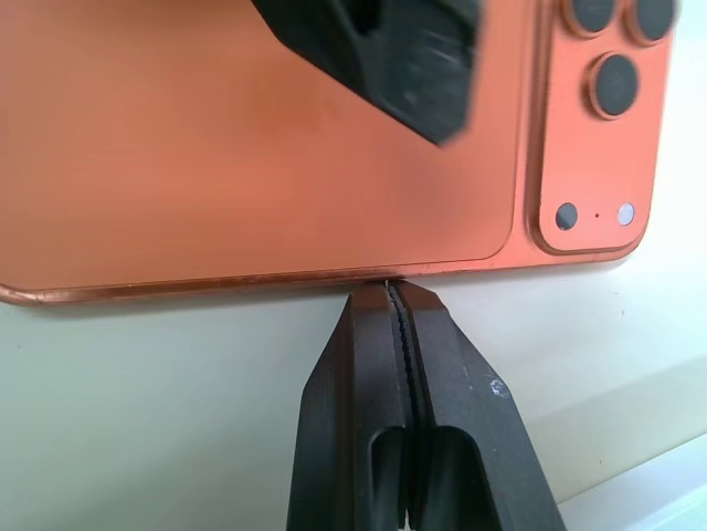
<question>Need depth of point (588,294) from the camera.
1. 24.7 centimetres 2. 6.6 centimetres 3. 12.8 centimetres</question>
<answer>3. 12.8 centimetres</answer>
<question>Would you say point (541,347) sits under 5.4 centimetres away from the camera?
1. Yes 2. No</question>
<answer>2. No</answer>
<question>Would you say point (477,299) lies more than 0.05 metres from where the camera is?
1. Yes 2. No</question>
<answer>1. Yes</answer>
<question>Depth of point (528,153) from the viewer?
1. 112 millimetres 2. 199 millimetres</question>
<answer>1. 112 millimetres</answer>
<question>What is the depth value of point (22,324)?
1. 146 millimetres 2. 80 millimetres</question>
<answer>2. 80 millimetres</answer>
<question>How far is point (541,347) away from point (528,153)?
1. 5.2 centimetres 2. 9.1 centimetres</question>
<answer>1. 5.2 centimetres</answer>
